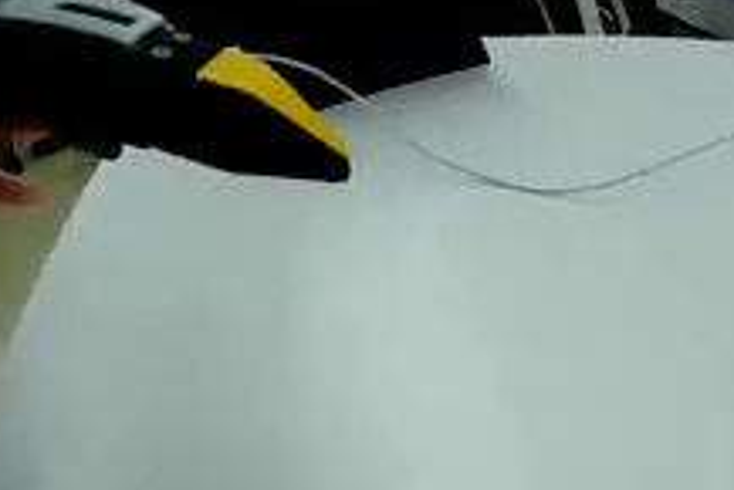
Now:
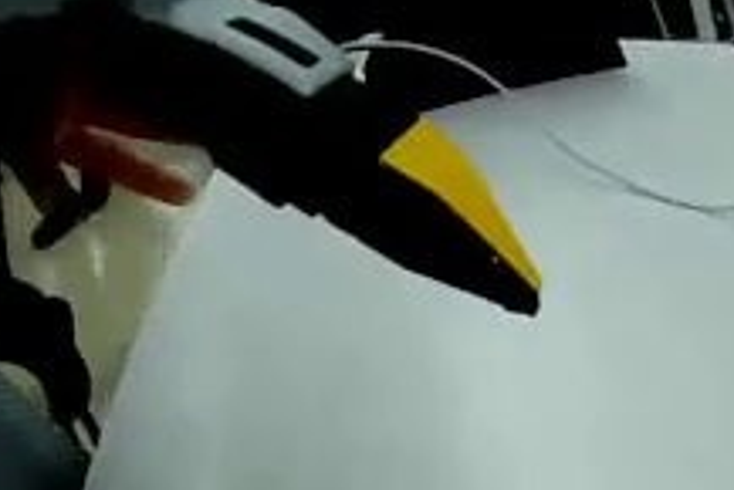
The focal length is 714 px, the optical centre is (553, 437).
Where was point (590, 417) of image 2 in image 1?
[427, 400]
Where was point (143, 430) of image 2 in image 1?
[9, 445]
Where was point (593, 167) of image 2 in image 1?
[447, 160]
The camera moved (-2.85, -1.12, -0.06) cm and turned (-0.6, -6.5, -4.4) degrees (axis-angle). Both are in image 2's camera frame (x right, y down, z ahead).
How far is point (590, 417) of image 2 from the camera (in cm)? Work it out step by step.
In image 1: (427, 400)
Lens distortion: small
With the camera's turn undone = (427, 400) rotated by (0.6, 6.5, 4.4) degrees = (513, 387)
Parallax in x = 513 − 590 = -77 px
Pixels from centre = 513 − 553 = -40 px
Depth = (focal length × move right − pixels from centre × move ahead) / parallax = (714 × (-2.85) − (-40) × (-0.06)) / (-77) = (-2034.9 − 2.4) / (-77) = -2037.3 / (-77) = 26.5 cm
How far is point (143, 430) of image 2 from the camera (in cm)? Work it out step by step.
In image 1: (9, 445)
Lens distortion: too large to triangulate
Depth by eye ≈ 24.9 cm
